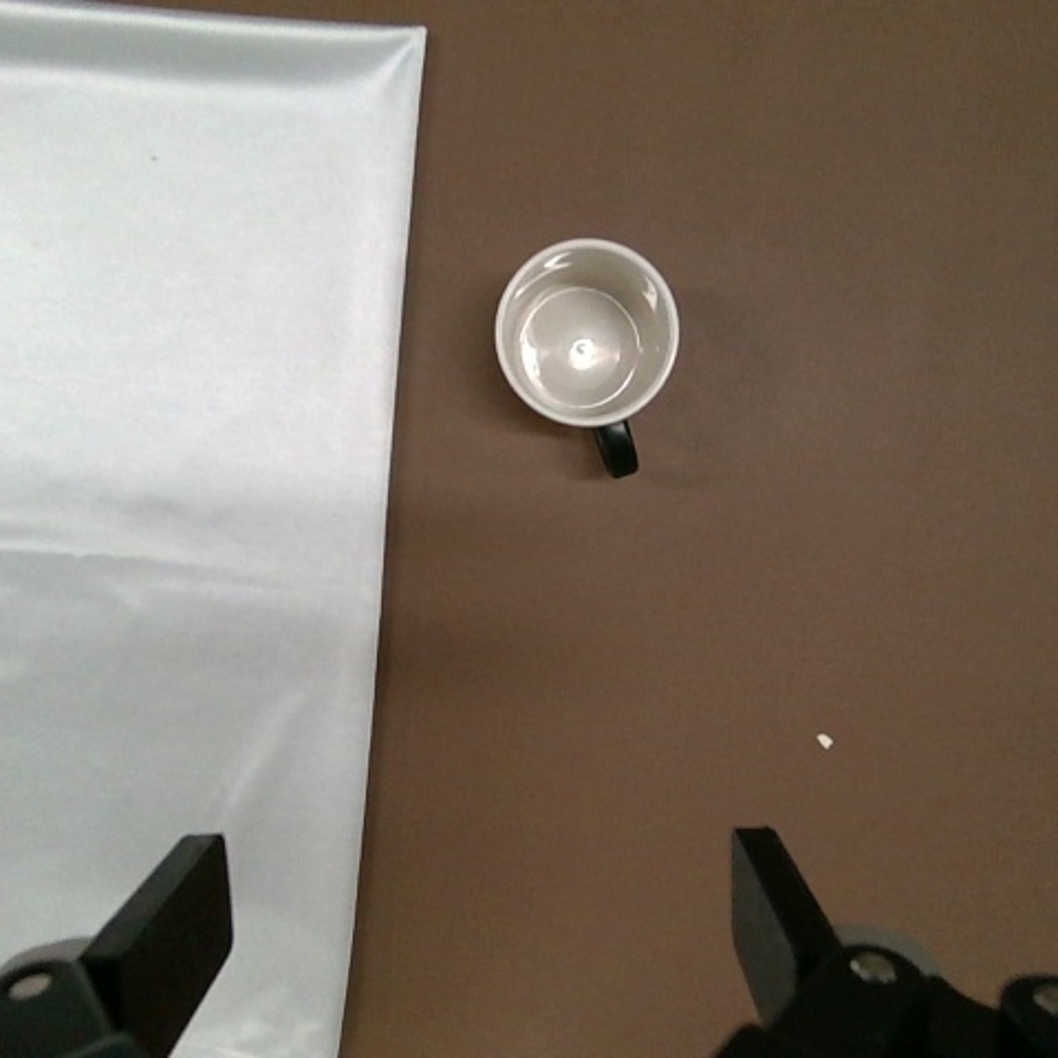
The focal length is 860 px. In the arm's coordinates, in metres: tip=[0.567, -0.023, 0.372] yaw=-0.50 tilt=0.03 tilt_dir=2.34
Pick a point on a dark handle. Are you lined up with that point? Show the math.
Dark handle: pixel (613, 439)
Where the gripper would land: (534, 564)
Offset right in the picture ≈ 0.048 m
Offset up in the picture ≈ 0.076 m
Picture right, in the arm's axes = (cos(yaw), sin(yaw)) = (cos(-0.50), sin(-0.50)) = (0.878, -0.479)
Picture up, in the arm's axes = (-sin(yaw), cos(yaw)) = (0.479, 0.878)
Move = offset right × picture right + offset up × picture up = 0.048 × (0.878, -0.479) + 0.076 × (0.479, 0.878) = (0.079, 0.044) m
Goal = tip + move = (0.567, -0.023) + (0.079, 0.044) = (0.646, 0.021) m
Length of the move = √(0.079² + 0.044²) = 0.090 m
Lined up (within 0.02 m)? 0.090 ≥ 0.02, so no
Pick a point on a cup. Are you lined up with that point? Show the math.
Cup: pixel (585, 320)
Where the gripper would land: (534, 564)
Offset right in the picture ≈ 0.033 m
Offset up in the picture ≈ 0.148 m
Picture right, in the arm's axes = (cos(yaw), sin(yaw)) = (cos(-0.50), sin(-0.50)) = (0.878, -0.479)
Picture up, in the arm's axes = (-sin(yaw), cos(yaw)) = (0.479, 0.878)
Move = offset right × picture right + offset up × picture up = 0.033 × (0.878, -0.479) + 0.148 × (0.479, 0.878) = (0.100, 0.114) m
Goal = tip + move = (0.567, -0.023) + (0.100, 0.114) = (0.667, 0.091) m
Length of the move = √(0.100² + 0.114²) = 0.152 m
Lined up (within 0.02 m)? 0.152 ≥ 0.02, so no
